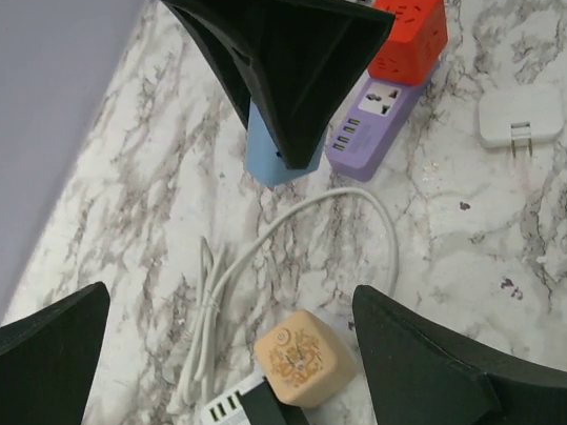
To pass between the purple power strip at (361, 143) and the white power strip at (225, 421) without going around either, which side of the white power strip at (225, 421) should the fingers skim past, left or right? Right
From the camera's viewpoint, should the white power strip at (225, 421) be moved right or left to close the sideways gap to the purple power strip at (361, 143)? Right
